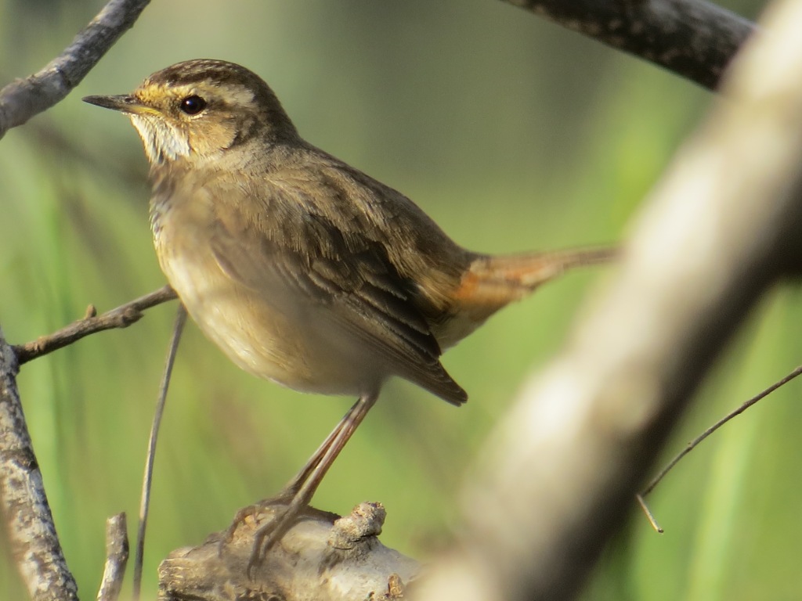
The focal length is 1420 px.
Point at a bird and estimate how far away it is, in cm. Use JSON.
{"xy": [308, 255], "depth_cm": 20.7}
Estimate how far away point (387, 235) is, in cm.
21.4
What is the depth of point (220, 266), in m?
0.197
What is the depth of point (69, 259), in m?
0.187
